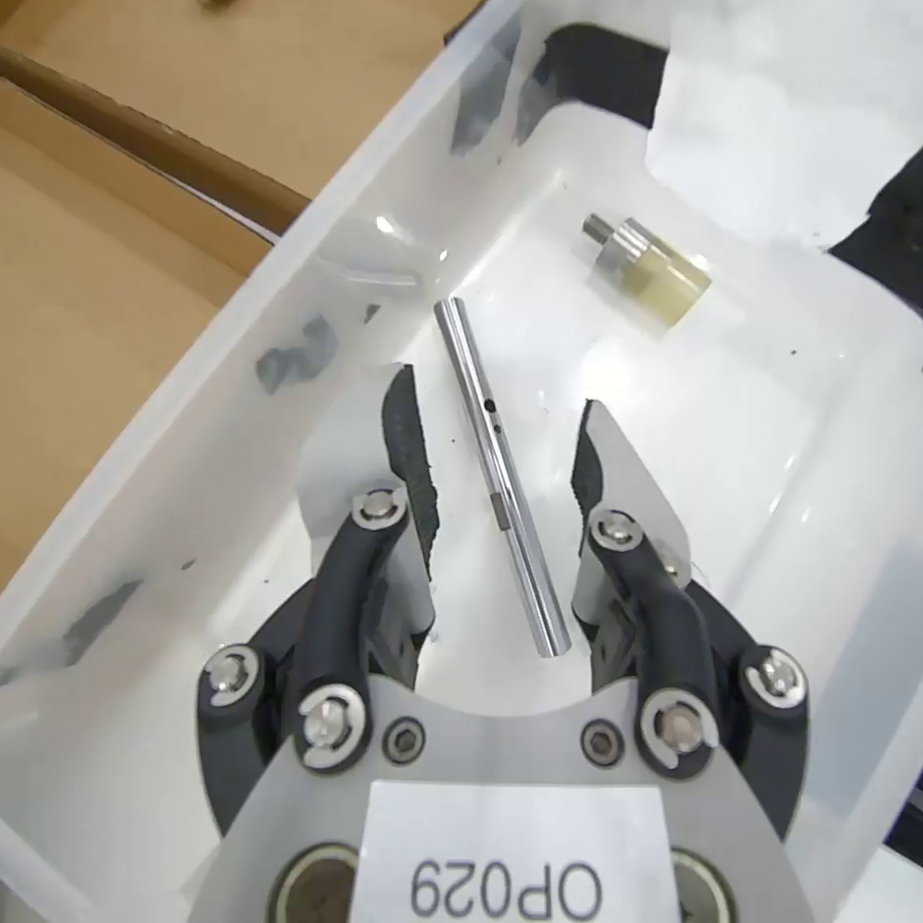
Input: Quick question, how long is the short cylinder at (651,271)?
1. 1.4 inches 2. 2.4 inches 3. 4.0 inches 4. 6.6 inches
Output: 2
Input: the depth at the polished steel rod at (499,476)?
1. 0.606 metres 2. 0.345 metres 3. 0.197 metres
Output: 3
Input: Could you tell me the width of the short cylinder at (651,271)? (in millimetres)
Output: 27 millimetres
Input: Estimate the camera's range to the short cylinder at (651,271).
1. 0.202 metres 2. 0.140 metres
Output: 1
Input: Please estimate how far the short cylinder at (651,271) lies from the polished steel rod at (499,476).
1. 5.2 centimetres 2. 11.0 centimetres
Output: 2
